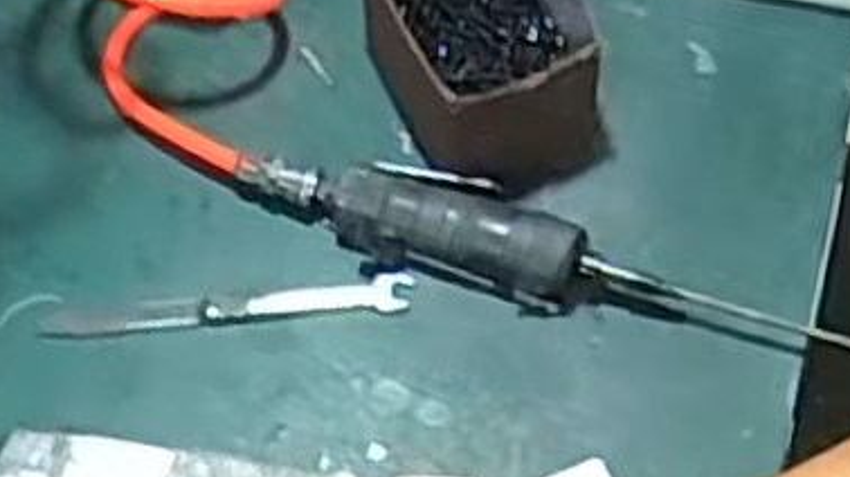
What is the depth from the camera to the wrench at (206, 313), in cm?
80.7
